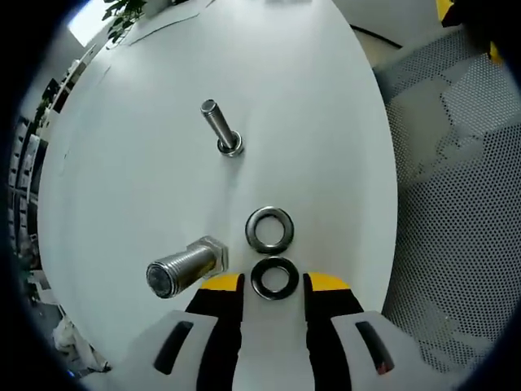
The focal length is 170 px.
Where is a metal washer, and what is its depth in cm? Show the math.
Location: (264, 212)
Edges: (245, 230), (293, 230)
Apparent size = 293 − 245 = 48 px
Real size ≈ 3.6 cm
Distance = focal length × real size / apparent size = 170 × 3.6 / 48 = 12.8 cm
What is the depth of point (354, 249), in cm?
12.6
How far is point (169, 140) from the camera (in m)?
0.142
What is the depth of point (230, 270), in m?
0.126
